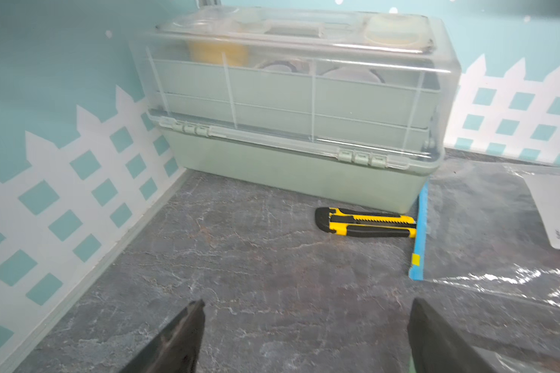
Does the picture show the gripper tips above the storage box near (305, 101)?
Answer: No.
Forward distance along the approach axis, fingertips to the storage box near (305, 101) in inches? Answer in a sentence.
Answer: Only counting the approach direction, the storage box is forward of the fingertip plane by 9.3 in.
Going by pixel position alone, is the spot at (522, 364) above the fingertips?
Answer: No.
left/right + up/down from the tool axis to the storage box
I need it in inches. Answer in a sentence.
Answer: The alignment correction needed for the storage box in the tool frame is 0.1 in to the right and 1.0 in up.
